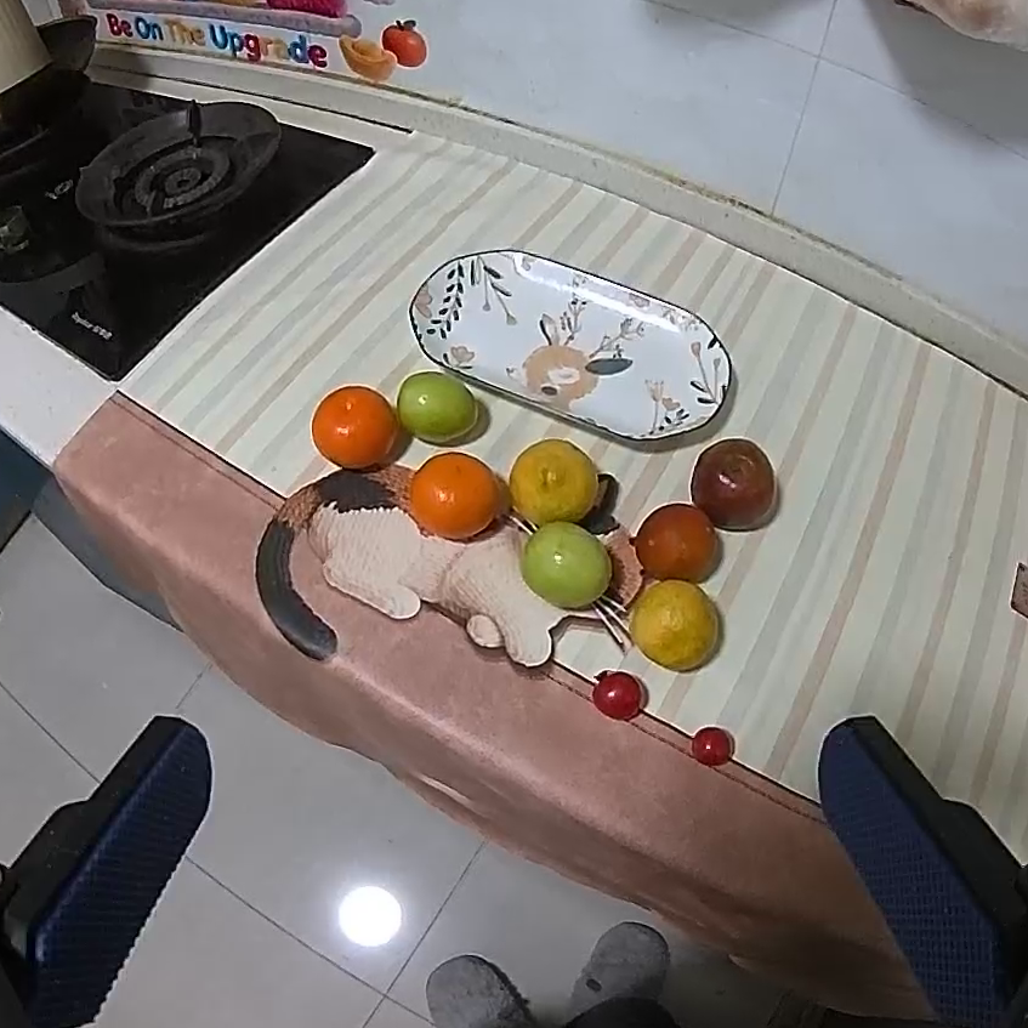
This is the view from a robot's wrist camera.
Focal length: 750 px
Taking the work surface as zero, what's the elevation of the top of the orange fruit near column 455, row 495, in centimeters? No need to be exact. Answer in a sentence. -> Its top is 5 cm up.
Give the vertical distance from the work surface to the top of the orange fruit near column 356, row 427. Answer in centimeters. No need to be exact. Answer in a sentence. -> Its top is 5 cm up.
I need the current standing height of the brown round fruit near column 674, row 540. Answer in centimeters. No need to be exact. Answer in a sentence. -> I'd say 5 cm.
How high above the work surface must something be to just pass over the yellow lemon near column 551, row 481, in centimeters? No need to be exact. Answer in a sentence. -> Its top is 5 cm up.
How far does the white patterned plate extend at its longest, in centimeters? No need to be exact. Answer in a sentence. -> It's 28 cm long.
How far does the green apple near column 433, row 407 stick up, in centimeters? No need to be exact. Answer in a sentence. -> I'd say 5 cm.
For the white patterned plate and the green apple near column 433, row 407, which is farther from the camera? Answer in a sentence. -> I think the white patterned plate.
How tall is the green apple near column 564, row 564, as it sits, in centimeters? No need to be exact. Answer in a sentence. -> Its top is 5 cm up.
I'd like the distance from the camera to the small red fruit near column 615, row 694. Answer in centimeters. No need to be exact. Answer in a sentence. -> The camera is 47 cm from the small red fruit near column 615, row 694.
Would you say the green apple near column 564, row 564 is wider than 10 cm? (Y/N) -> N
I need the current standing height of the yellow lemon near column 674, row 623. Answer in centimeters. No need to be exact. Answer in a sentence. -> Its top is 5 cm up.
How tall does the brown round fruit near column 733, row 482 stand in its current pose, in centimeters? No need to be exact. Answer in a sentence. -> I'd say 6 cm.
